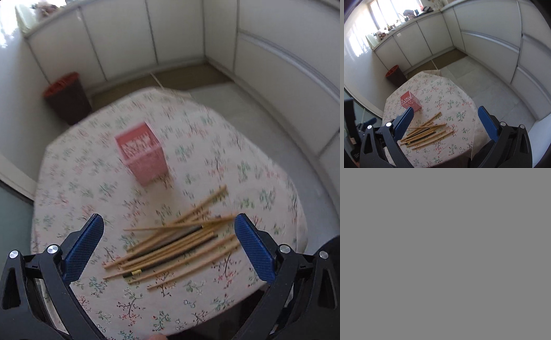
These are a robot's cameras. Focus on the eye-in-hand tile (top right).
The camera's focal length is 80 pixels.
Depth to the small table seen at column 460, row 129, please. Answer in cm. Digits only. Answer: 29.1
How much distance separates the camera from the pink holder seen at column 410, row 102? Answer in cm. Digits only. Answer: 36.4
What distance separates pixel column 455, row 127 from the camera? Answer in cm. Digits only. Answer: 30.4
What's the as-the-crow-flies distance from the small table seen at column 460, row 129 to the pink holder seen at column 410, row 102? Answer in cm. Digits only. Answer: 26.9
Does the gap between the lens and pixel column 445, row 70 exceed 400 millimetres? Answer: Yes
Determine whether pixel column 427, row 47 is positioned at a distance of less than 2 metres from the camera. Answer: Yes
